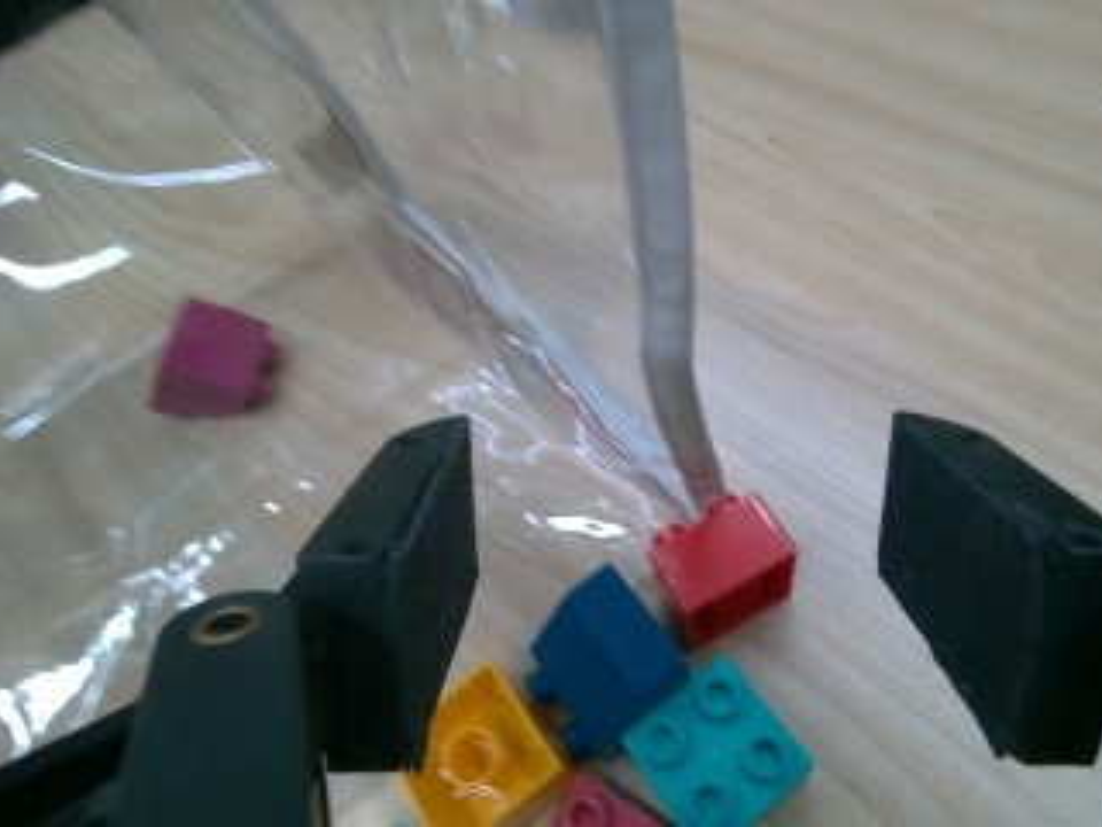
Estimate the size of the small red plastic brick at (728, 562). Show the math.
Real span ≈ 3.1 cm
Edge pixels: (672, 594), (783, 532)
Apparent span = √((783 - 672)² + (594 - 532)²) = 127 px
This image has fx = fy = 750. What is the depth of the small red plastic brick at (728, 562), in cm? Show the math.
Distance = focal length × real span / apparent span = 750 × 3.1 / 127 = 18.3 cm
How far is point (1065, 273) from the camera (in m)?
0.246
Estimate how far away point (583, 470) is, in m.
0.232
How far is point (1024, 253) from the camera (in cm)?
25.3
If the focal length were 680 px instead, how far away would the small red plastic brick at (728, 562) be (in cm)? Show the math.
Distance = focal length × real span / apparent span = 680 × 3.1 / 127 = 16.6 cm
